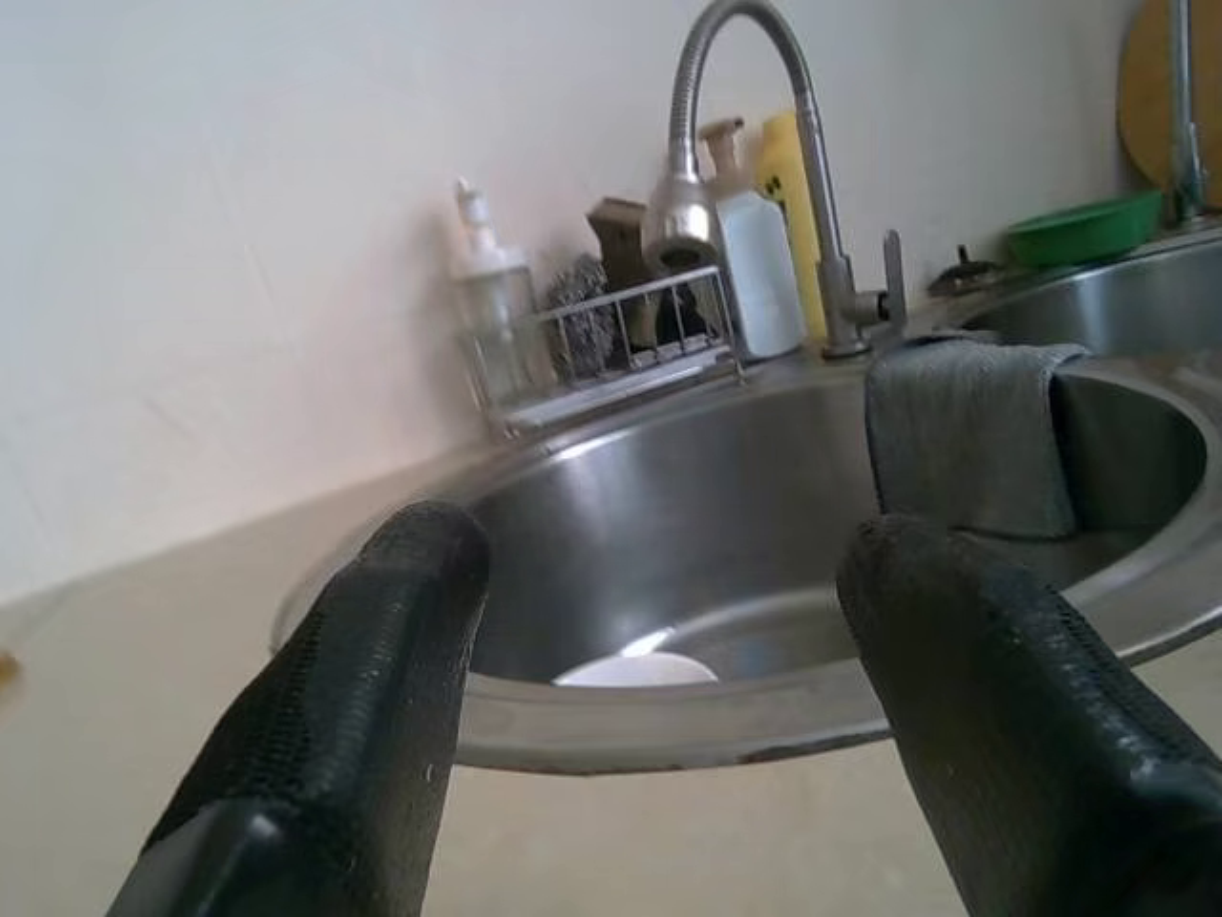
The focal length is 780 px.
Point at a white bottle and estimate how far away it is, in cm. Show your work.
Pixel: (753, 237)
Edge pixels: (729, 119), (776, 355)
Size in pixels = sqrt((776 - 729)^2 + (355 - 119)^2) = 241 px
Physical size ≈ 18.8 cm
Depth = focal length * physical size / size in pixels = 780 * 18.8 / 241 = 60.8 cm
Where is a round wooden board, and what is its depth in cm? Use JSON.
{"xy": [1148, 48], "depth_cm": 80.1}
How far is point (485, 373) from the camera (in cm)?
57.3
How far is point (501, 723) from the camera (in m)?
0.210
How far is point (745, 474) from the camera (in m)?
0.562
